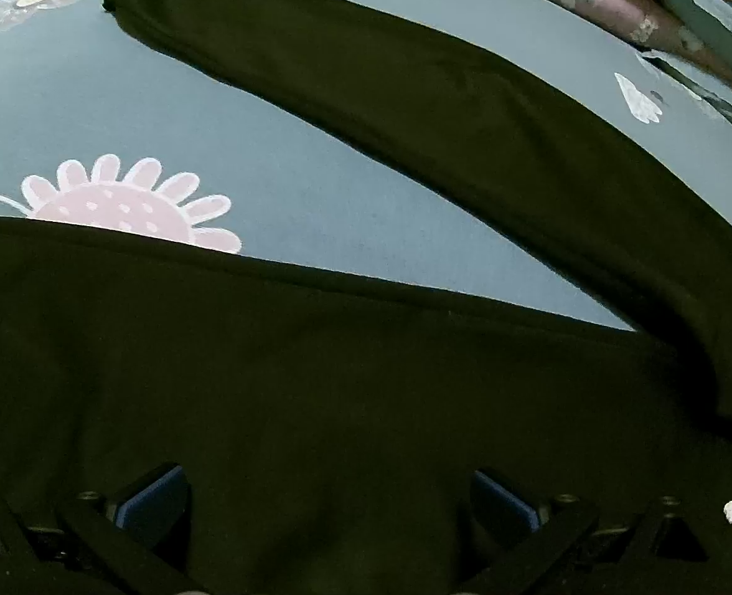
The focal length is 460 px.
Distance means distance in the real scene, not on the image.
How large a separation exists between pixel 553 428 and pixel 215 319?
151mm

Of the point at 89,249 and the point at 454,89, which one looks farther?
the point at 454,89

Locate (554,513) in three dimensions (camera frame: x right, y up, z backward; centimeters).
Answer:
(4.3, -4.6, -8.8)

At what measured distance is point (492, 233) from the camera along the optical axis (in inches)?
10.03

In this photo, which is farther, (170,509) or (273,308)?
(273,308)

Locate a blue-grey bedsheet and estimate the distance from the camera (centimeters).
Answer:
(347, 196), 24.6 centimeters

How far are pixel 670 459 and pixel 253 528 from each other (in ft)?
0.670

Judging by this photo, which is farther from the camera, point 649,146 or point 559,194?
point 649,146

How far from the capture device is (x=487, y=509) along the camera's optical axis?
0.115m

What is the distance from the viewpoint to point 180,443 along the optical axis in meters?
0.149

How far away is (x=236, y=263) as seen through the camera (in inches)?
7.81

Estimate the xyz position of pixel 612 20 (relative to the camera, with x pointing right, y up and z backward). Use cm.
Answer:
(47.7, 55.0, -68.6)

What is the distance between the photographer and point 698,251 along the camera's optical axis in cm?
30.3

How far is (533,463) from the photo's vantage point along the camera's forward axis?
0.573 ft

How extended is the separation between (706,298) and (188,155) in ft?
1.170

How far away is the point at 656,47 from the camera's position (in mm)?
687

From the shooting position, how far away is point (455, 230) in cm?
24.9

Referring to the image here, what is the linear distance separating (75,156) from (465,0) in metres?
0.528
